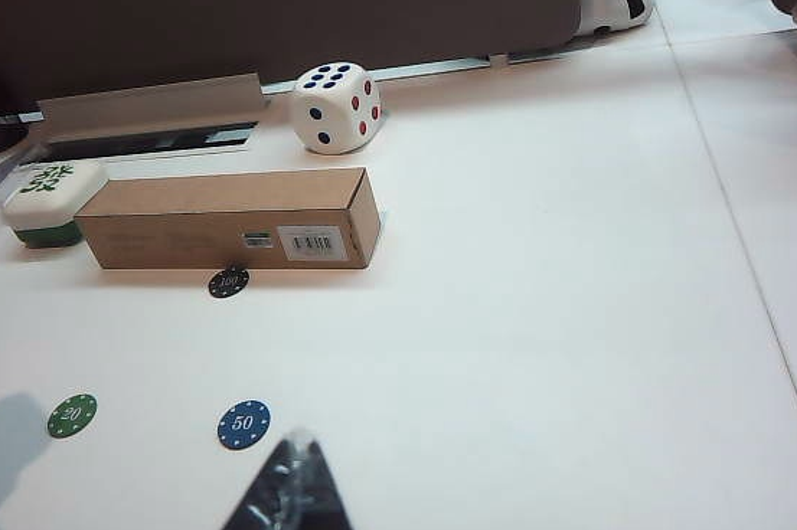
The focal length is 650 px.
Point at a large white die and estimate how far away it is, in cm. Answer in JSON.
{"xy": [335, 107], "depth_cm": 72.2}
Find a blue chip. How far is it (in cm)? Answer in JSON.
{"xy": [244, 425], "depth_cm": 47.1}
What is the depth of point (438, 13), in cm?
81.2
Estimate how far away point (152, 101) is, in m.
0.947
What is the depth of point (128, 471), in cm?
46.2
